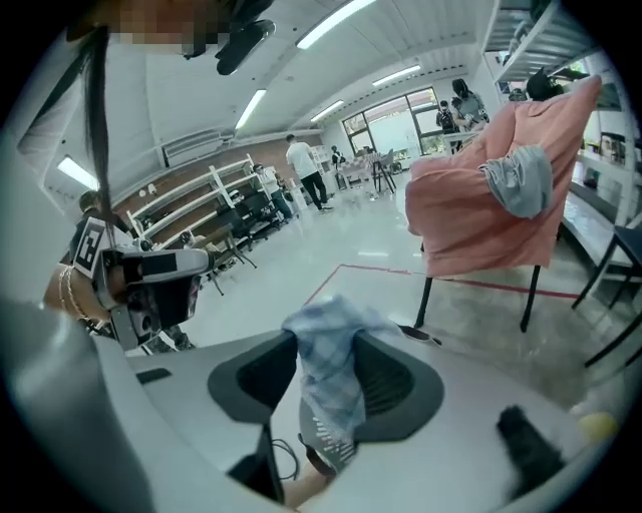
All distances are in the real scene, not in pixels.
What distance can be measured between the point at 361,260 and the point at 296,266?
703 millimetres

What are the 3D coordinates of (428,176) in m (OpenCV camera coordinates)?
(0.246, -0.183, 0.291)

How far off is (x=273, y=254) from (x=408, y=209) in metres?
2.022

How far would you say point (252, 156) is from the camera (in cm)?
374.5

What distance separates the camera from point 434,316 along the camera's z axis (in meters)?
0.576

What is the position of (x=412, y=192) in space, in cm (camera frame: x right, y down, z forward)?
(22.1, -15.4, 33.2)

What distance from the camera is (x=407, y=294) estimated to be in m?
0.748

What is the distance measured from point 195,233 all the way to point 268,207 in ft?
6.148

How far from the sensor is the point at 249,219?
3414 mm

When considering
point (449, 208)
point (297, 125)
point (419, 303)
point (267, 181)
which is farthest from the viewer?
point (297, 125)

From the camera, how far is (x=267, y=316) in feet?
3.426

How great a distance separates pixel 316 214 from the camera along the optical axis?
331.1 centimetres

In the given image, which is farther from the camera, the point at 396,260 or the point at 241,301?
the point at 241,301

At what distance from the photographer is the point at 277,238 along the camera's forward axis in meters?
2.816

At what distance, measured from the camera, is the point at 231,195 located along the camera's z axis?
3.146m

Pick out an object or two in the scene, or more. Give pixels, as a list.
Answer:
- plaid cloth [330, 371]

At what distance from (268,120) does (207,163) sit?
81.16 inches

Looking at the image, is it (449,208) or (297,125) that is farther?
(297,125)
